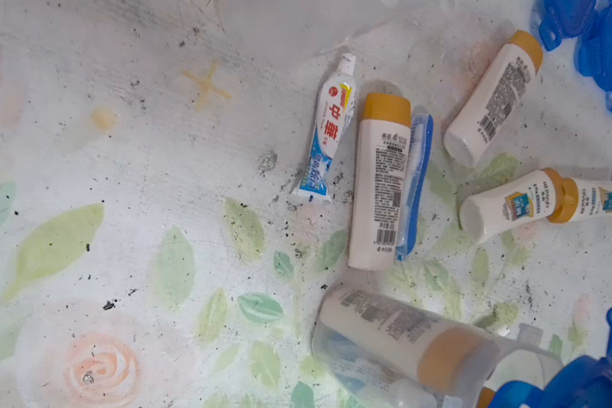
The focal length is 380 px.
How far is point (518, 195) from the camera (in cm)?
33.6
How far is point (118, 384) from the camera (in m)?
0.23
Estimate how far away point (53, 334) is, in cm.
21.5
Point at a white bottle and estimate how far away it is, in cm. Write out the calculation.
Position in the image: (510, 75)
Edge pixels: (453, 159), (535, 39)
Span in the image = sqrt((535 - 453)**2 + (159 - 39)**2) = 145 px
Physical span ~ 12.4 cm
Depth = focal length * physical span / span in the image = 380 * 12.4 / 145 = 32.5 cm
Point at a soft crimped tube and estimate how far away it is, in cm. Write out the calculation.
Position in the image: (335, 111)
Edge pixels: (312, 199), (349, 53)
Span in the image = sqrt((349 - 312)**2 + (199 - 53)**2) = 151 px
Physical span ~ 9.7 cm
Depth = focal length * physical span / span in the image = 380 * 9.7 / 151 = 24.4 cm
